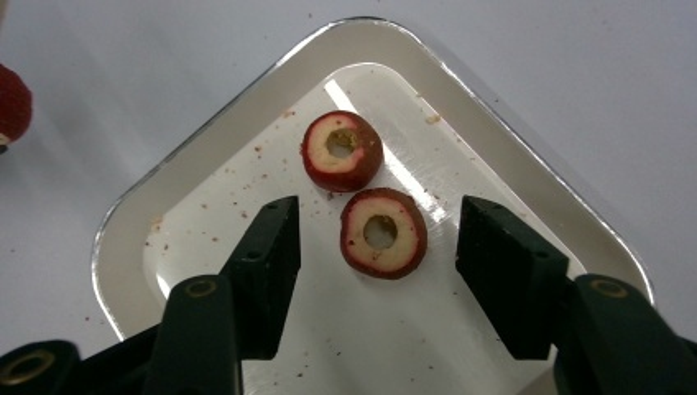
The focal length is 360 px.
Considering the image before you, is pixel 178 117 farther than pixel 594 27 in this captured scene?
Yes

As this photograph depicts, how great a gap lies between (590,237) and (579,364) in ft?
0.214

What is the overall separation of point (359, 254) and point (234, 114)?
7.2 cm

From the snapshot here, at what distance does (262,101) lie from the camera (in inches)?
5.50

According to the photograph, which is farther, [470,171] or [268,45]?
[268,45]

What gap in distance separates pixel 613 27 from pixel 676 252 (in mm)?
85

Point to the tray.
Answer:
(206, 124)

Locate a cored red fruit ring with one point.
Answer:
[383, 232]

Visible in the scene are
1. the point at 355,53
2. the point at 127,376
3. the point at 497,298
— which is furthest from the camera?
the point at 355,53

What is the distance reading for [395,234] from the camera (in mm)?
116

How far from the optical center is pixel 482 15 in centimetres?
14.3

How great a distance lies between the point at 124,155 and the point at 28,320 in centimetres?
8.2

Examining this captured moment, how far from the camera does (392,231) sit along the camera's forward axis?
0.116 m

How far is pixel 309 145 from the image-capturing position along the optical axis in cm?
12.4

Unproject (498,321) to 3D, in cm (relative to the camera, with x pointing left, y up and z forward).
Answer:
(-3.5, -2.8, 8.1)

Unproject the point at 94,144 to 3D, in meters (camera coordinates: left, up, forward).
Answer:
(0.117, 0.025, 0.164)

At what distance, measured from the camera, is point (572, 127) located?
130 millimetres

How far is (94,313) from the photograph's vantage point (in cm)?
15.0

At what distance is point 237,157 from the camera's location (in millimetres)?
148
